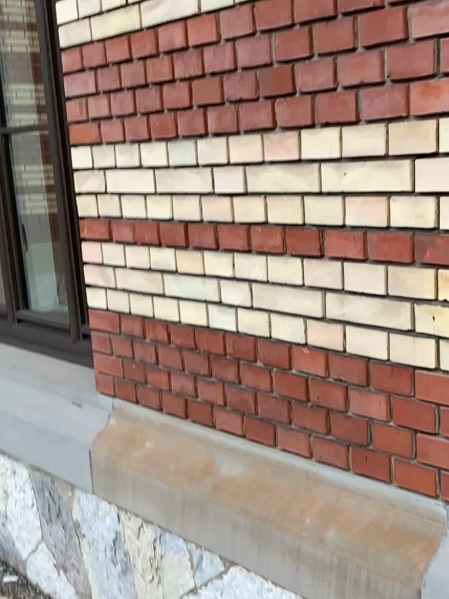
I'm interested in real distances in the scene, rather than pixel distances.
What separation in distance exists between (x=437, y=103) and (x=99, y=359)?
5.23 ft

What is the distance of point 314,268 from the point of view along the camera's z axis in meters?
2.00

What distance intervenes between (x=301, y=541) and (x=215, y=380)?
0.54 m

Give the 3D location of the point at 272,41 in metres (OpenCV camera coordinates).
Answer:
(0.11, -0.58, 2.01)

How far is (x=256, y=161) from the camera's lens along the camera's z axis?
83.3 inches

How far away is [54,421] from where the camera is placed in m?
3.11

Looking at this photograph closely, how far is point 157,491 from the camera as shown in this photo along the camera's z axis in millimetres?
2522

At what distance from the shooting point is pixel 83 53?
2.65 metres

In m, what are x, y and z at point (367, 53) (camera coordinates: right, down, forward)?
(0.29, -0.49, 1.79)

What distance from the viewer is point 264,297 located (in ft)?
7.08

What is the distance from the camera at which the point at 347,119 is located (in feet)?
6.09

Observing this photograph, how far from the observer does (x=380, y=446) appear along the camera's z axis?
1917 millimetres

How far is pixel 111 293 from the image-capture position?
9.10 feet

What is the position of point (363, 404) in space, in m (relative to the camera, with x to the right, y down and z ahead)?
(0.31, 0.24, 1.94)
